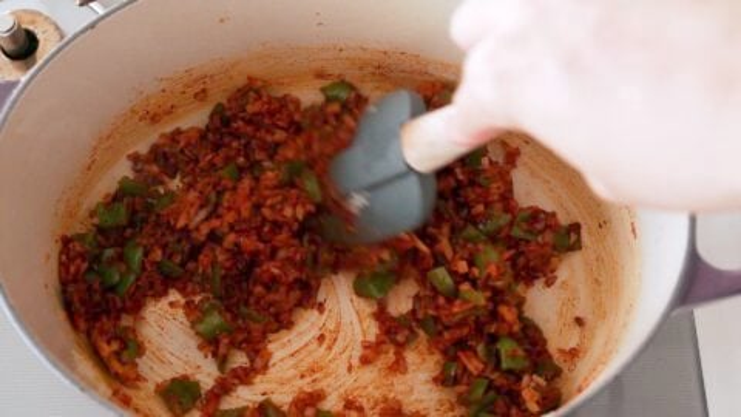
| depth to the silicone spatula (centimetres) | 64.8 |
